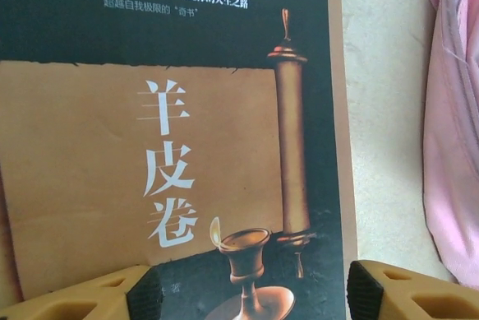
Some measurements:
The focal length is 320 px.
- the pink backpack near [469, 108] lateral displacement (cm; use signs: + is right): +11.4
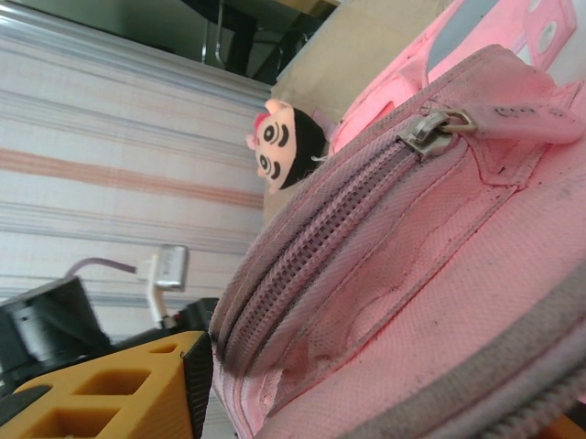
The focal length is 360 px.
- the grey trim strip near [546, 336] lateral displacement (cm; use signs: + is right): +3.5
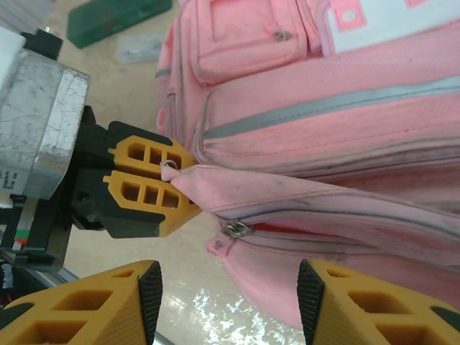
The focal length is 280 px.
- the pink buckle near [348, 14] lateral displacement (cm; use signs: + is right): +11.0
